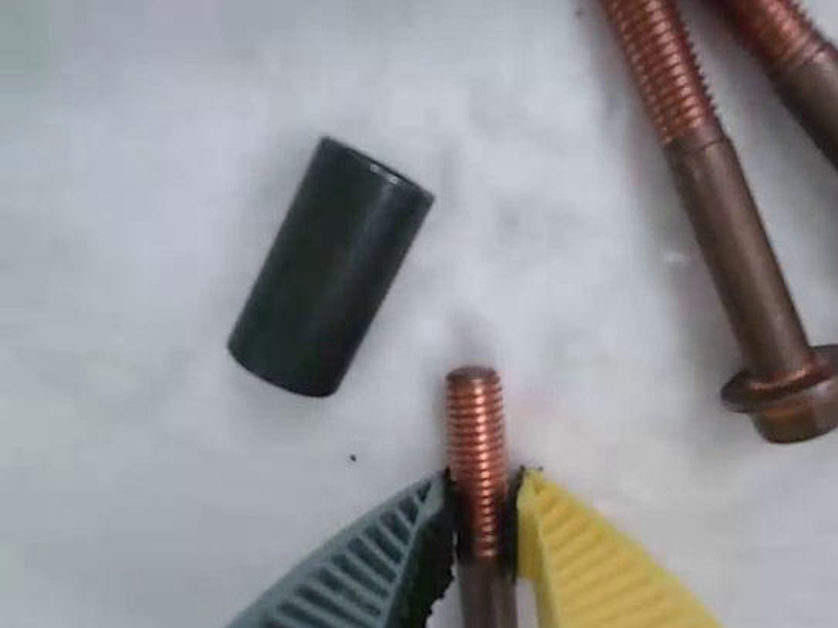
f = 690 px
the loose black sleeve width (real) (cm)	1.9
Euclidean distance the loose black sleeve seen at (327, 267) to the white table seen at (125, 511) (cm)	6.2
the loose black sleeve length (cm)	3.6
